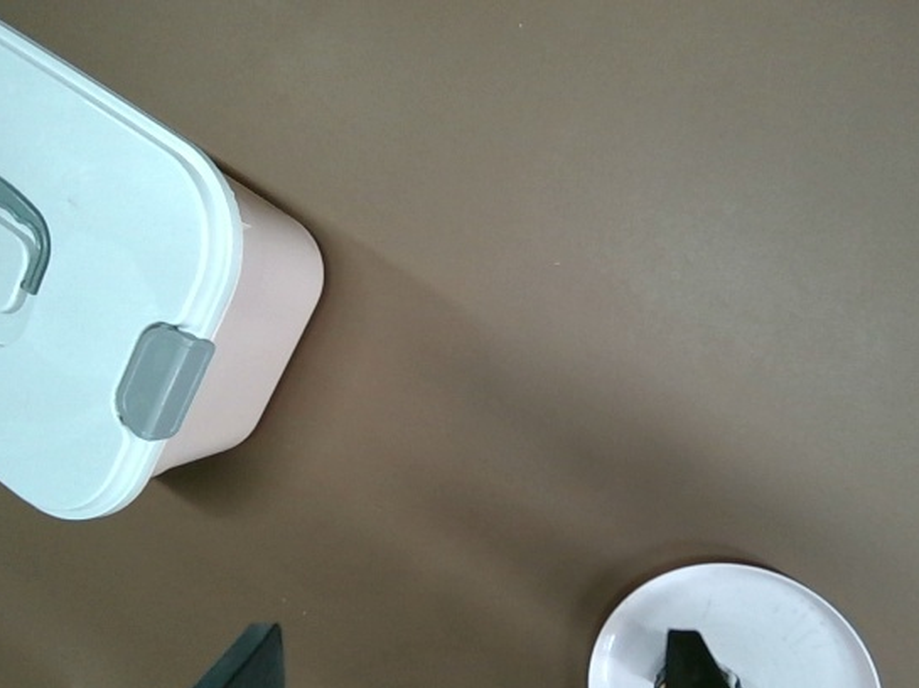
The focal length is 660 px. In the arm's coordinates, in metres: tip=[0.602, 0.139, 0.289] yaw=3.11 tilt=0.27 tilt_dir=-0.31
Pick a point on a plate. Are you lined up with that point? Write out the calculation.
Plate: pixel (791, 648)
Spot straight below the gripper: (612, 475)
Offset right in the picture ≈ 0.117 m
Offset up in the picture ≈ -0.109 m
Picture right, in the arm's axes = (cos(yaw), sin(yaw)) = (cos(3.11), sin(3.11)) = (-1.000, 0.032)
Picture up, in the arm's axes = (-sin(yaw), cos(yaw)) = (-0.032, -1.000)
Move = offset right × picture right + offset up × picture up = 0.117 × (-1.000, 0.032) + (-0.109) × (-0.032, -1.000) = (-0.114, 0.113) m
Goal = tip + move = (0.602, 0.139) + (-0.114, 0.113) = (0.488, 0.252) m
Distance to move = √((-0.114)² + 0.113²) = 0.161 m
Lined up (within 0.02 m)? 0.161 ≥ 0.02, so no
